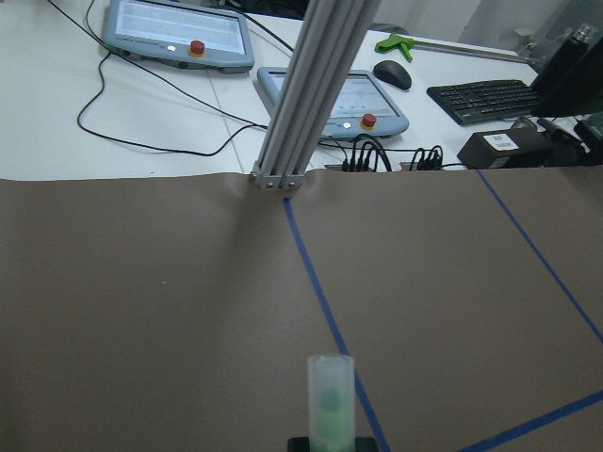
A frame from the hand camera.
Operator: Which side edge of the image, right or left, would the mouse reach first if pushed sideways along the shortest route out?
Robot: Right
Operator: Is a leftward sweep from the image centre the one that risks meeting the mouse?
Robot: No
